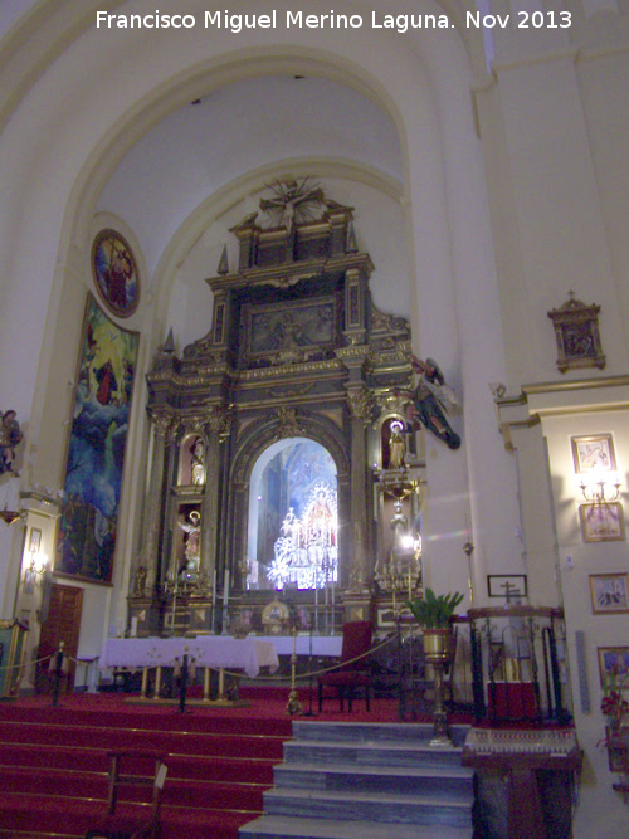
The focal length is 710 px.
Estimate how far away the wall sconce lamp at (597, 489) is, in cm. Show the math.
Opposite edges: (578, 487), (621, 487)
True span ≈ 35.4 cm
Span in the image = 621 − 578 = 43 px
Distance = focal length × true span / span in the image = 710 × 35.4 / 43 = 584.5 cm
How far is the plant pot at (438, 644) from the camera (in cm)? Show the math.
Opposite edges: (439, 628), (439, 664)
True span ≈ 29.0 cm
Span in the image = 664 − 628 = 36 px
Distance = focal length × true span / span in the image = 710 × 29.0 / 36 = 571.9 cm
